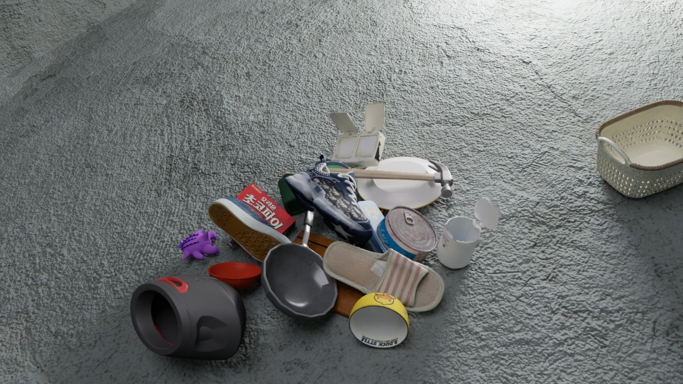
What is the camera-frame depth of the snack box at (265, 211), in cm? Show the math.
Edges: (244, 189), (291, 227)
Actual size across the line of sight ≈ 15.3 cm
Apparent size = √((291 - 244)² + (227 - 189)²) = 60 px
Focal length ≈ 490 px
Depth = focal length · actual size / apparent size = 490 · 15.3 / 60 = 125.0 cm
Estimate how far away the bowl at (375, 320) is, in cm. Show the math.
Edges: (348, 320), (409, 320)
Actual size across the line of sight ≈ 12.0 cm
Apparent size = 409 - 348 = 61 px
Depth = focal length · actual size / apparent size = 490 · 12.0 / 61 = 96.4 cm
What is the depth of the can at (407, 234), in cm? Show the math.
Edges: (382, 220), (435, 246)
Actual size across the line of sight ≈ 13.4 cm
Apparent size = √((435 - 382)² + (246 - 220)²) = 59 px
Depth = focal length · actual size / apparent size = 490 · 13.4 / 59 = 111.3 cm
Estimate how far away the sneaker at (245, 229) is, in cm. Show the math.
Edges: (216, 199), (272, 248)
Actual size across the line of sight ≈ 17.6 cm
Apparent size = √((272 - 216)² + (248 - 199)²) = 74 px
Depth = focal length · actual size / apparent size = 490 · 17.6 / 74 = 116.5 cm
